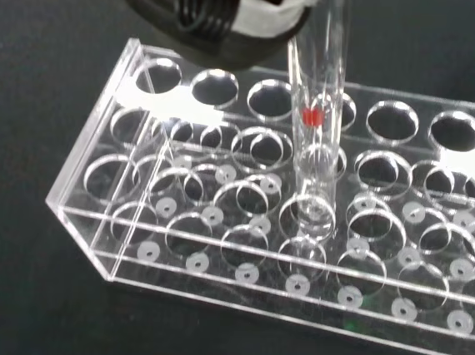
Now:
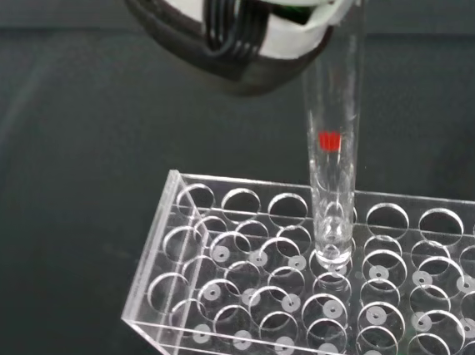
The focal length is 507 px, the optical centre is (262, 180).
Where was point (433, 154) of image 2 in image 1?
[436, 84]
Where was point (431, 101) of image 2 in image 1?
[437, 29]
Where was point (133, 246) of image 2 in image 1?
hidden
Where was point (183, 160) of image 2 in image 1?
hidden
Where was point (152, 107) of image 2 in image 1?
[118, 2]
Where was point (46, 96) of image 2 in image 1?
out of view
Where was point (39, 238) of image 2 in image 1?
out of view
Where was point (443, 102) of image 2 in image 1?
[451, 32]
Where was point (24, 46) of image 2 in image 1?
out of view
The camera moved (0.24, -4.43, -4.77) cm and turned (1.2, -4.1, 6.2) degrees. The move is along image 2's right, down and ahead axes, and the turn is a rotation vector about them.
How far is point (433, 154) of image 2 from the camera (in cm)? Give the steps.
Same point in image 1: (436, 84)
Lens distortion: small
Without the rotation = (436, 84) rotated by (-1.2, 4.1, -6.2) degrees = (466, 72)
Parallax in y = 72 - 154 = -82 px
Pixels from centre = 72 - 180 = -108 px
Depth = (focal length · move down - pixels from centre · move ahead) / parallax = (507 · (-4.43) - (-108) · (-4.77)) / (-82) = (-2246.01 - 515.16) / (-82) = -2761.17 / (-82) = 33.7 cm
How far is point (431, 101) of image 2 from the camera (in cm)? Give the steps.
Same point in image 1: (437, 29)
Lens distortion: small
Without the rotation = (437, 29) rotated by (-1.2, 4.1, -6.2) degrees = (460, 16)
Parallax in y = 16 - 101 = -85 px
Pixels from centre = 16 - 180 = -164 px
Depth = (focal length · move down - pixels from centre · move ahead) / parallax = (507 · (-4.43) - (-164) · (-4.77)) / (-85) = (-2246.01 - 782.28) / (-85) = -3028.29 / (-85) = 35.6 cm
